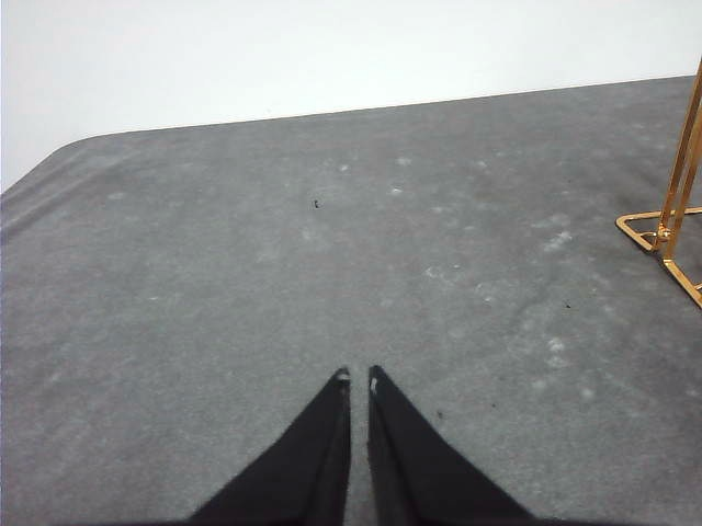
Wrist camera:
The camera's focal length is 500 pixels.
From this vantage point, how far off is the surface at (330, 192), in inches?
19.0in.
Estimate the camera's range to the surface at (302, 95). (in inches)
26.9in.
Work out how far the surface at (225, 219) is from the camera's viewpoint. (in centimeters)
45.2cm.
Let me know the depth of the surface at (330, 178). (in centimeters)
51.1cm.
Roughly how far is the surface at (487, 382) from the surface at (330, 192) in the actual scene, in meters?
0.270m.
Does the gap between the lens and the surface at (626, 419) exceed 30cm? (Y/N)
N.
